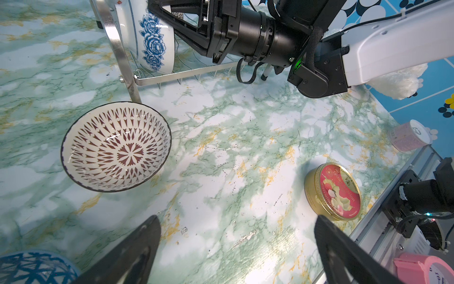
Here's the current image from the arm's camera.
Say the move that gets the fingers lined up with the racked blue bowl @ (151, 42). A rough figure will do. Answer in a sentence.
Lining up the fingers on the racked blue bowl @ (151, 42) means moving them 4in left and 4in up.
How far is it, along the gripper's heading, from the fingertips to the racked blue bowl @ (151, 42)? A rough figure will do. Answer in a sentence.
The gripper's remaining advance to be level with the racked blue bowl @ (151, 42) is 7in.
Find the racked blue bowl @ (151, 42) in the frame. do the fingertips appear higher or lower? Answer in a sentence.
In the frame, the fingertips appear lower than the racked blue bowl @ (151, 42).
